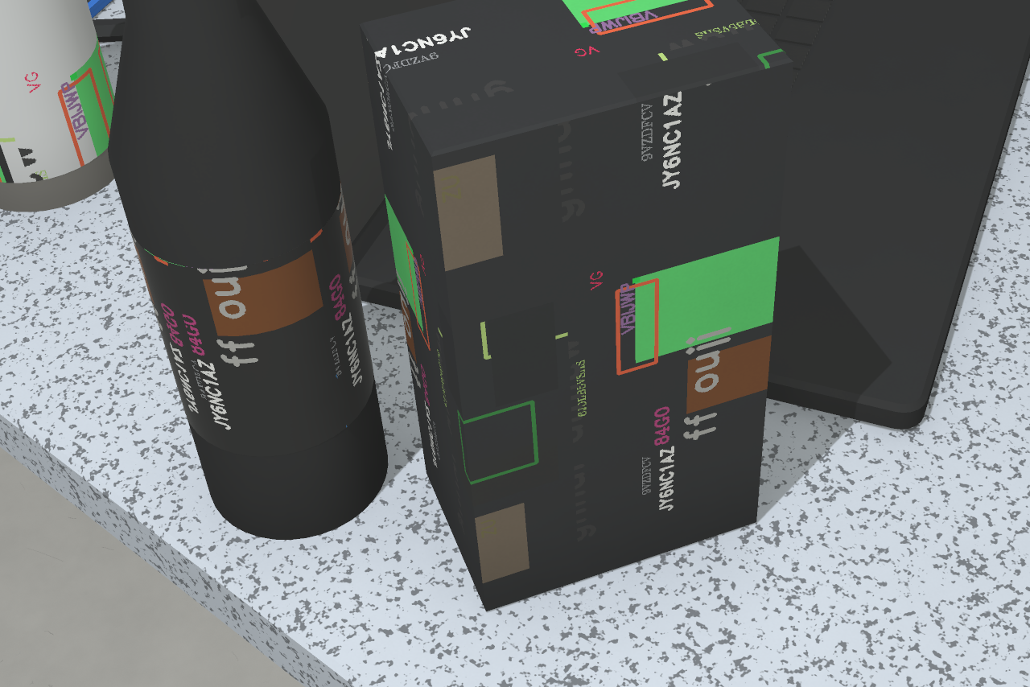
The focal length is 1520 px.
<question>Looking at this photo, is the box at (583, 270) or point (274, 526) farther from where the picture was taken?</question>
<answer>point (274, 526)</answer>
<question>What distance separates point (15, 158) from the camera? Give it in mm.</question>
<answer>599</answer>
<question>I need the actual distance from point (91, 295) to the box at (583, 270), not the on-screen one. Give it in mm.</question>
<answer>265</answer>
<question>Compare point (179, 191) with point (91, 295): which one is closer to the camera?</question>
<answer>point (179, 191)</answer>
